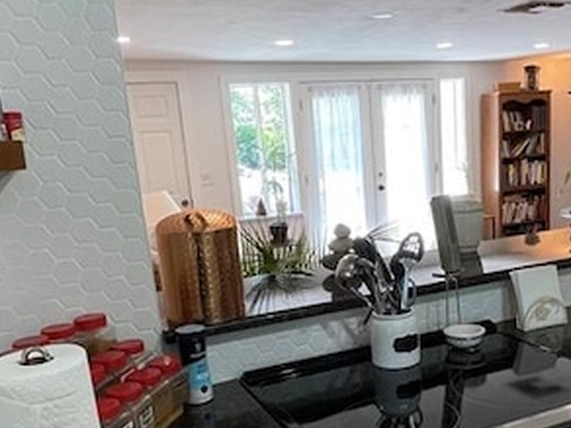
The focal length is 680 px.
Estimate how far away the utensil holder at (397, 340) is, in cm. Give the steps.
Edges: (394, 313), (394, 370)
Physical size ≈ 13.3 cm
Size in pixels = 370 - 313 = 57 px
Depth = focal length * physical size / size in pixels = 680 * 13.3 / 57 = 158.7 cm
